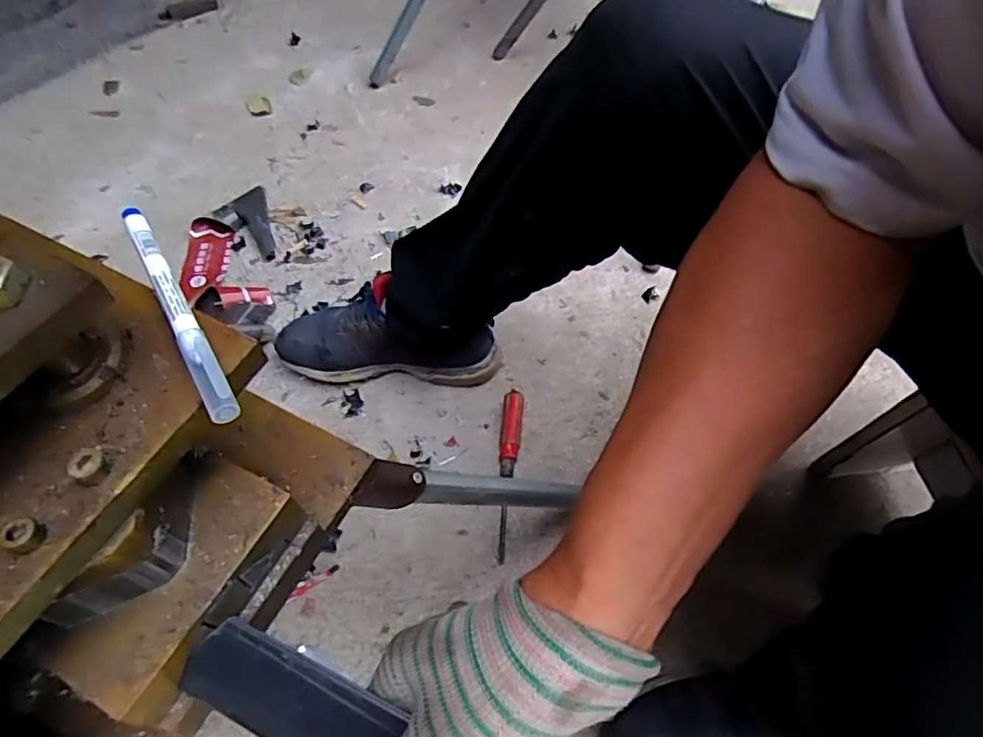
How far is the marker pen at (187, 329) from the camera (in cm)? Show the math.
Opposite edges: (131, 207), (229, 423)
Actual size across the view ~ 10.7 cm
Apparent size = sqrt((229 - 131)**2 + (423 - 207)**2) = 237 px
Focal length ~ 590 px
Depth = focal length * actual size / apparent size = 590 * 10.7 / 237 = 26.6 cm
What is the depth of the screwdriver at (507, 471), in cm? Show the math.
Opposite edges: (515, 389), (499, 564)
Actual size across the view ~ 20.5 cm
Apparent size = sqrt((515 - 499)**2 + (564 - 389)**2) = 176 px
Depth = focal length * actual size / apparent size = 590 * 20.5 / 176 = 68.7 cm
